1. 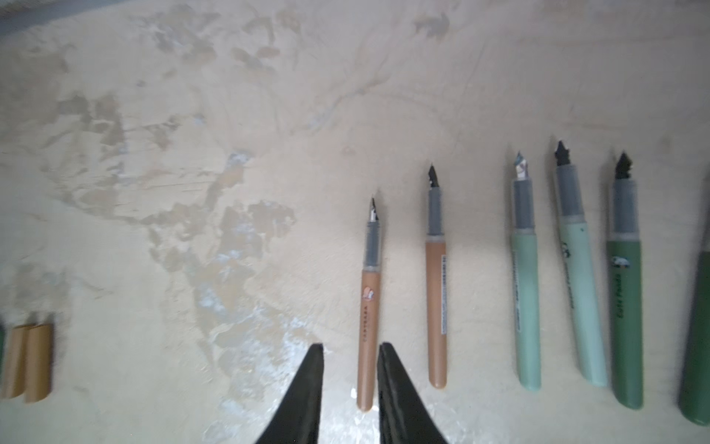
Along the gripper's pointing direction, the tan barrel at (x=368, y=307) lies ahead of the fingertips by 0.055 m.
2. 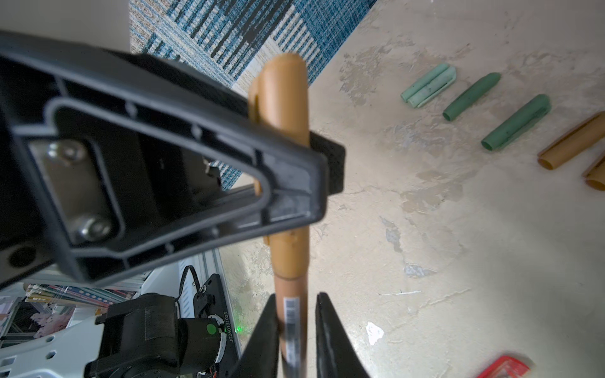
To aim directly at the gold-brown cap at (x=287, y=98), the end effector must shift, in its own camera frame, up.
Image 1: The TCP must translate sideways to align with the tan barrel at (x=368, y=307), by 0.013 m right.
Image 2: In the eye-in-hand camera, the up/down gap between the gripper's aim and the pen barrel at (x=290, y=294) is 0.014 m up.
